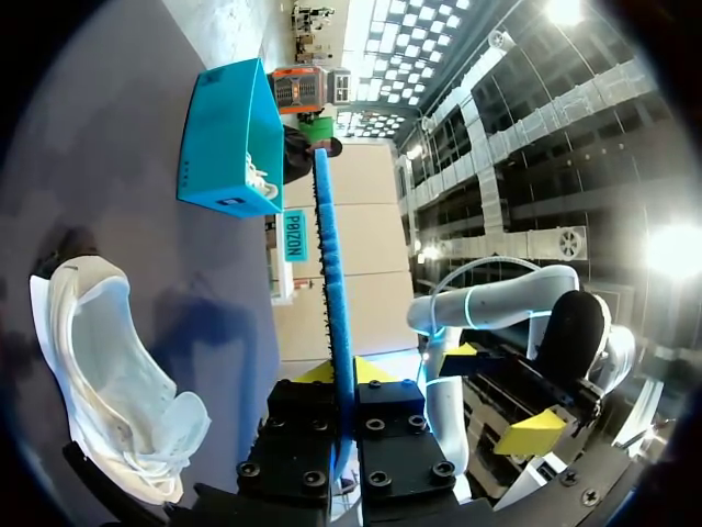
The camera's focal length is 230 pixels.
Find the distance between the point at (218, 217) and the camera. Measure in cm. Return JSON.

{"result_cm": 49.8}

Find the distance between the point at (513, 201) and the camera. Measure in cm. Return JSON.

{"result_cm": 368.1}

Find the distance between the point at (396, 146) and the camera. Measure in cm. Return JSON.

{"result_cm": 725.2}

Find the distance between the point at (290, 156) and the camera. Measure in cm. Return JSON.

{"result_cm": 179.8}

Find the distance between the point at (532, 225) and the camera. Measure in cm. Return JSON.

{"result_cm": 331.1}

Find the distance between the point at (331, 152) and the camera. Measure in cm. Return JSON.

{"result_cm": 180.0}

